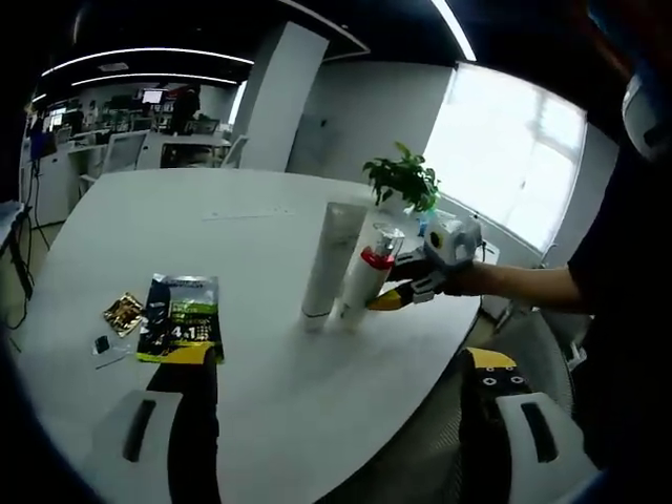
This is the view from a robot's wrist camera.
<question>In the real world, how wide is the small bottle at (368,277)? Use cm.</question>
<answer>4.5 cm</answer>
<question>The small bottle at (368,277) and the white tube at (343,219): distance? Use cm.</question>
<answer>8.9 cm</answer>
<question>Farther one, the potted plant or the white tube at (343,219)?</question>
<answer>The potted plant</answer>
